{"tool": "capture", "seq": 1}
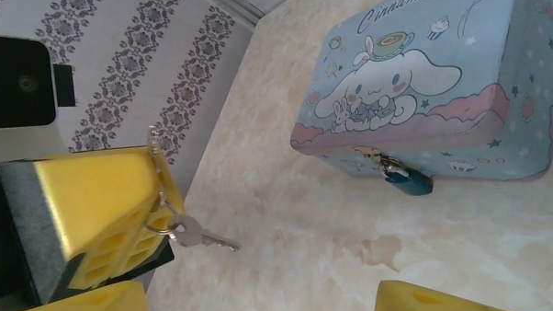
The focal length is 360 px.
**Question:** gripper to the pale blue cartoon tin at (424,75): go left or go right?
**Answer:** Right.

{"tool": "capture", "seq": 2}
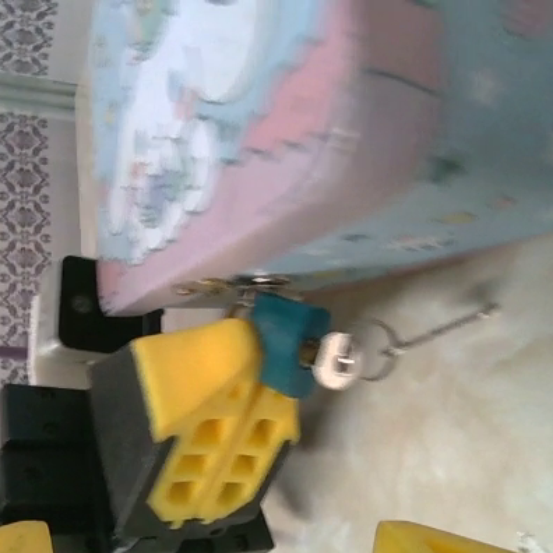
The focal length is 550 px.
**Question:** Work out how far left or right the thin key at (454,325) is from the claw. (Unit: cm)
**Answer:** Right: 6.7 cm.

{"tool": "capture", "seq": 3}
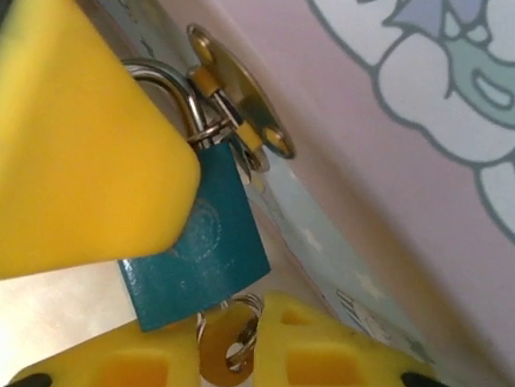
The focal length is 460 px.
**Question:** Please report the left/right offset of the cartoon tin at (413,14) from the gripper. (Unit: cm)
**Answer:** Right: 2.4 cm.

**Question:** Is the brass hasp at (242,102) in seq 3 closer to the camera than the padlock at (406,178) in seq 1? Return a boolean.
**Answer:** True

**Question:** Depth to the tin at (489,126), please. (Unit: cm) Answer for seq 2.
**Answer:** 8.5 cm.

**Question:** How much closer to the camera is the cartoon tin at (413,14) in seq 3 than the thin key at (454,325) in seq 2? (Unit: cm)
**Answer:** 9.1 cm.

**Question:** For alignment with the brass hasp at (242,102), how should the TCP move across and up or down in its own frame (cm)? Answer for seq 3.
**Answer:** Right: 0.2 cm and up: 4.8 cm.

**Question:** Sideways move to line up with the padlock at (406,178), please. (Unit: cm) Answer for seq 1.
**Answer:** Right: 10.8 cm.

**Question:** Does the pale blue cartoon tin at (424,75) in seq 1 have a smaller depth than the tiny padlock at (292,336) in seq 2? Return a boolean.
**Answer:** False

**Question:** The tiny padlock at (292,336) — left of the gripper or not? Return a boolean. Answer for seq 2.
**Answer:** False

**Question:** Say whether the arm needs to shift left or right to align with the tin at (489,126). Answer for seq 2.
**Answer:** Right.

